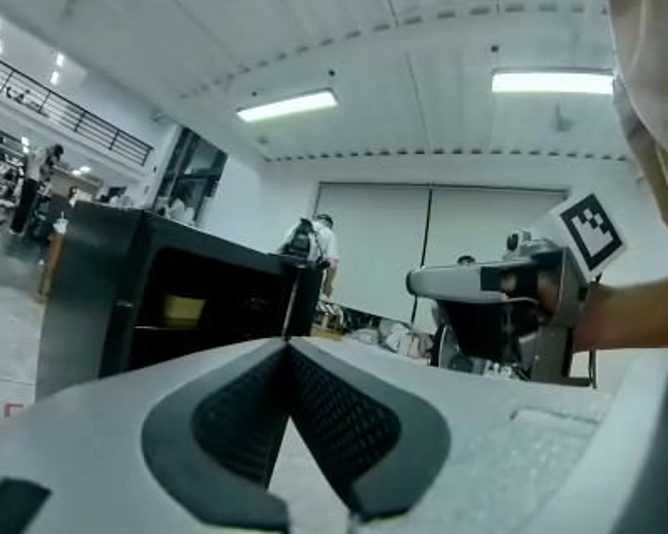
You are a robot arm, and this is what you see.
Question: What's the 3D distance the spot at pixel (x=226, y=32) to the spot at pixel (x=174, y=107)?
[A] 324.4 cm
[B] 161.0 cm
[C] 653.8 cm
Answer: [B] 161.0 cm

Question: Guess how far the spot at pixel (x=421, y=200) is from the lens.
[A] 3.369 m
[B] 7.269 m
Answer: [A] 3.369 m

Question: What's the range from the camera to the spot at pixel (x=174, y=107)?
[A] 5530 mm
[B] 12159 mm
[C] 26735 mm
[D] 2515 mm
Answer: [D] 2515 mm

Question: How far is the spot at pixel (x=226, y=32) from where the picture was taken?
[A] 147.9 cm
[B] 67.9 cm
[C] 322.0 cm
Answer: [A] 147.9 cm

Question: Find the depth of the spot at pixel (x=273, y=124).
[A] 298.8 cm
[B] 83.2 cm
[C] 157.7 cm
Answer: [A] 298.8 cm

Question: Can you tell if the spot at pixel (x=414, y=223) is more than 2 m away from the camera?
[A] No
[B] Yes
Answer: [B] Yes

